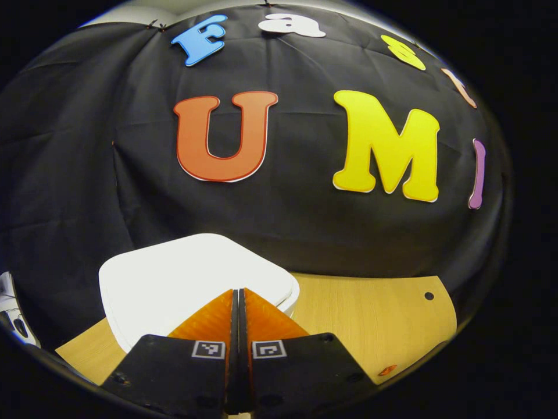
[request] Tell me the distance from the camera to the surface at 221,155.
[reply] 45.1 centimeters
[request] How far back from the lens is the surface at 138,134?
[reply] 43.9 centimeters
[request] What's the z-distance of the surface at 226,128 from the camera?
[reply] 43.5 centimeters
